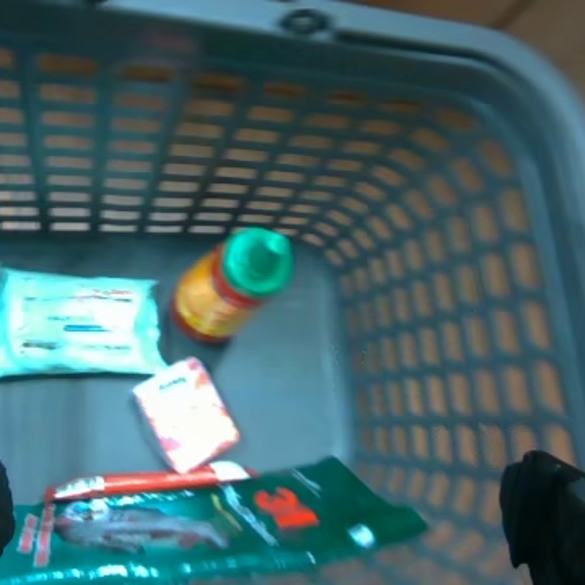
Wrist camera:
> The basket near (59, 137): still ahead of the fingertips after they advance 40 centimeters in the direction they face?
Nope.
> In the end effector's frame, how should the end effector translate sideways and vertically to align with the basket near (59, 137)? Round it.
Left 12 centimeters / up 2 centimeters.
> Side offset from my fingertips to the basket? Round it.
Left 12 centimeters.
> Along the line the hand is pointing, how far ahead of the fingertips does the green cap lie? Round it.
Approx. 21 centimeters.
